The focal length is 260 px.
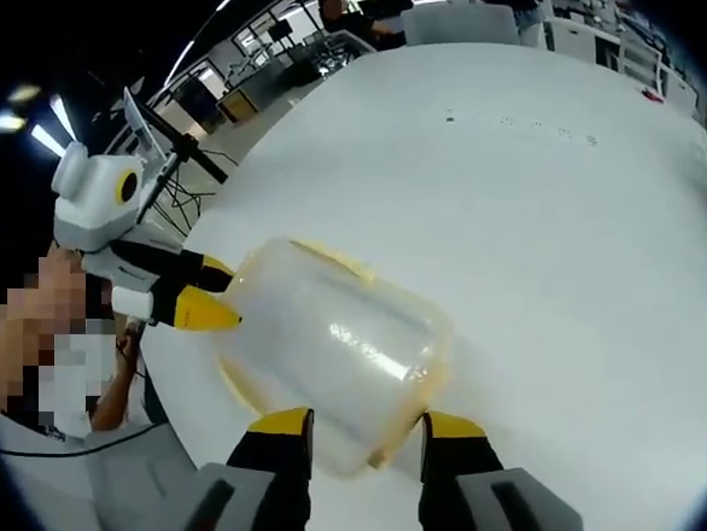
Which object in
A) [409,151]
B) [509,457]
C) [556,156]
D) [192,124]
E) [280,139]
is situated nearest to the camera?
[509,457]

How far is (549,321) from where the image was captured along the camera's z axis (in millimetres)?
144

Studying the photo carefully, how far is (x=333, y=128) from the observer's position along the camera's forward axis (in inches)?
16.54

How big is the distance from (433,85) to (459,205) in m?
0.326

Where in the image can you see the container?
(332, 342)

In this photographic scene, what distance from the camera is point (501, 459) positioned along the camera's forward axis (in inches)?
4.47

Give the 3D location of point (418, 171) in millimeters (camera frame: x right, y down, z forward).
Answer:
(73, -109, 272)

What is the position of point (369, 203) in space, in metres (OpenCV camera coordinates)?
(0.018, -0.070, 0.278)

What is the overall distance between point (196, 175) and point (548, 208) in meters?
3.123

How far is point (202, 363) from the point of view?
28.4 cm

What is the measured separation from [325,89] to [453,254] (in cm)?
65.1

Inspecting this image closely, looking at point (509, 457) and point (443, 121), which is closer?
point (509, 457)

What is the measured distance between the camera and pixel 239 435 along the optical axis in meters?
0.209

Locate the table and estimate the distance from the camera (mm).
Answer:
(555,221), 174 mm

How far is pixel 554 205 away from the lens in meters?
0.181

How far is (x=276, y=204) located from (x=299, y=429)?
340mm

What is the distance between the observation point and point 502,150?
9.33 inches

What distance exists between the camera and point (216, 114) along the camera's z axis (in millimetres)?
4051

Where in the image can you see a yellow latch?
(338, 260)
